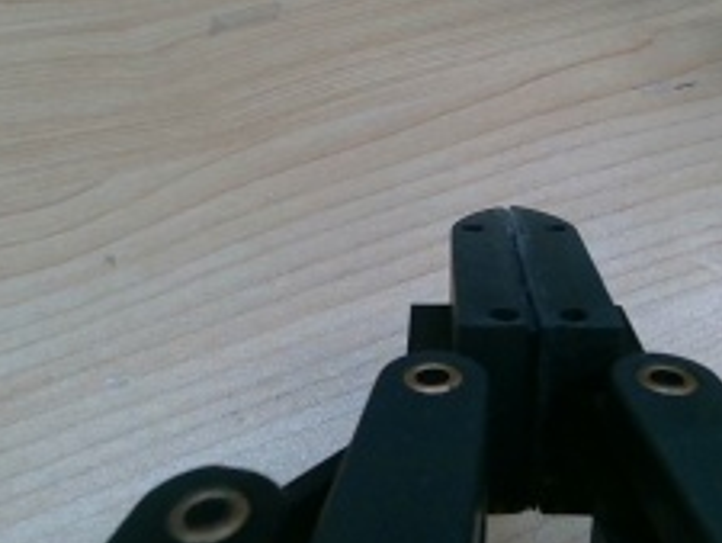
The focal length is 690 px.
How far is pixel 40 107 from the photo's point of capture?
193mm

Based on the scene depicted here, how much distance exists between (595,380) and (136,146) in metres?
0.141

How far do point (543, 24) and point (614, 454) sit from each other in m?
0.168

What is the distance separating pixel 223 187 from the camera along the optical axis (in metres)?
0.171

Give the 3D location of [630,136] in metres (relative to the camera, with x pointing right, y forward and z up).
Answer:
(0.071, 0.174, 0.035)

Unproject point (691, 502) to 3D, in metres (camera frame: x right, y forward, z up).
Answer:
(0.026, 0.053, -0.018)

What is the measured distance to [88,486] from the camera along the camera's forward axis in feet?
0.426

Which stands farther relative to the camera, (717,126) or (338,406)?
(717,126)

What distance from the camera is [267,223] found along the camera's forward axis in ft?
0.536

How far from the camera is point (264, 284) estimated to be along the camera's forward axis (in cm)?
15.3

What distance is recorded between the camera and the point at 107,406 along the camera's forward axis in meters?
0.139

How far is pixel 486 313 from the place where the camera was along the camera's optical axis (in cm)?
8.1

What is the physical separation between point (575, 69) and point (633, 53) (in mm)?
20

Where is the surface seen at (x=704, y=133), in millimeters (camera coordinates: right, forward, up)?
(91, 173, 37)

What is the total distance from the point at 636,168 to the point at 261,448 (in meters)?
0.110

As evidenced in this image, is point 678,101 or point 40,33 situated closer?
point 678,101

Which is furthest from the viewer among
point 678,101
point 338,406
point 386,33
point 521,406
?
point 386,33

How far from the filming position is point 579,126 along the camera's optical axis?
176mm

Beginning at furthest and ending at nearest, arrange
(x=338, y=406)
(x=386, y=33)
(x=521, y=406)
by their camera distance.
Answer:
1. (x=386, y=33)
2. (x=338, y=406)
3. (x=521, y=406)

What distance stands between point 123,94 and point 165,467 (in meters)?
0.109

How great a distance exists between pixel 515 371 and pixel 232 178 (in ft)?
0.366

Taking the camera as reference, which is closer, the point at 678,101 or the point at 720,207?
the point at 720,207

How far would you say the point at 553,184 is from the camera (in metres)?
0.165
